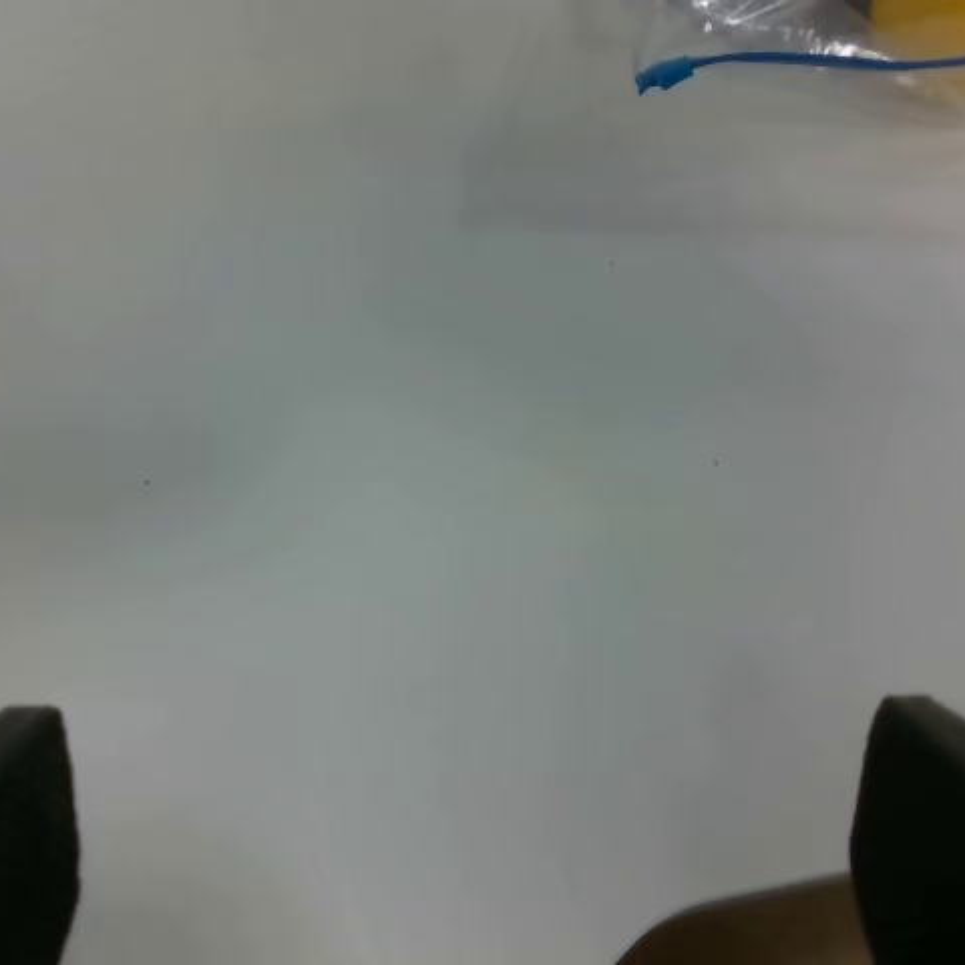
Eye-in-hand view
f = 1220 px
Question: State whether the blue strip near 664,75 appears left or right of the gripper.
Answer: right

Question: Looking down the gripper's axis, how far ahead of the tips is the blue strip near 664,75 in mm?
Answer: 393

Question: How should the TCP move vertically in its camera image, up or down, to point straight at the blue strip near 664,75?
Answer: up

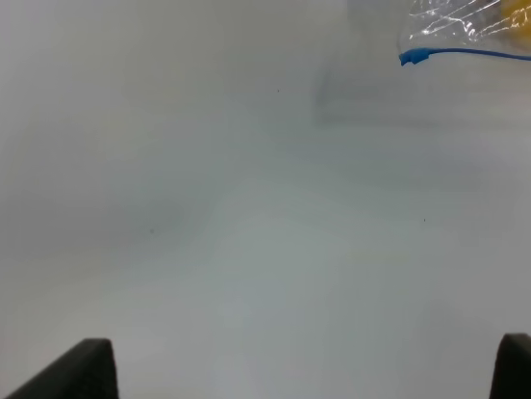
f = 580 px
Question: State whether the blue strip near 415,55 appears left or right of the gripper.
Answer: right

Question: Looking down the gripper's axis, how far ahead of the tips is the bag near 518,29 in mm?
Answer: 395

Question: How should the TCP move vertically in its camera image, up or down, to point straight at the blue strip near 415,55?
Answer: up

